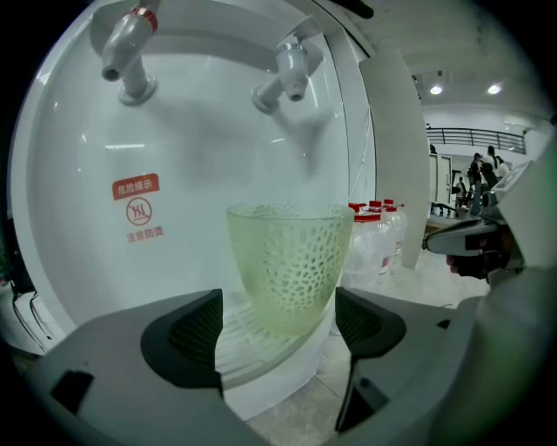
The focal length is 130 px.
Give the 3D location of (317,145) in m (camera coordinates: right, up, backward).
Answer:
(0.042, 0.087, -0.133)

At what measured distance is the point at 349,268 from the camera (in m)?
0.37

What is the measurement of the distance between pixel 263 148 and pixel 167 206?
8.5 centimetres

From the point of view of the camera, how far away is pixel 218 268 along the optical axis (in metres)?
0.10

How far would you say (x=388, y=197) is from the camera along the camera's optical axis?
2.801 ft

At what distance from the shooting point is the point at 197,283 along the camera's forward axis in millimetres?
87

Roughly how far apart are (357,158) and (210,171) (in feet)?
3.30

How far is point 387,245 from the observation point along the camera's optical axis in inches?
21.60

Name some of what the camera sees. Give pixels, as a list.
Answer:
- drip tray [239,335]
- tap [289,70]

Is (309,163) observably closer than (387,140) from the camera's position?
Yes

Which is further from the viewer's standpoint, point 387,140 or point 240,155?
point 387,140

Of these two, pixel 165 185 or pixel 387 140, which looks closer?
pixel 165 185

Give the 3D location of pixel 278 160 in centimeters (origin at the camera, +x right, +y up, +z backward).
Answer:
(-0.1, 5.7, -11.3)

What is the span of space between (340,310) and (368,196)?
46.36 inches

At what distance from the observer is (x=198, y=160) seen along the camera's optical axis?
0.08 m

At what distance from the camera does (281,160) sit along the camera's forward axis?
4.51 inches

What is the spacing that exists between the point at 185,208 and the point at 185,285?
0.06 meters

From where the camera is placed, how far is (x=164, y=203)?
68 millimetres
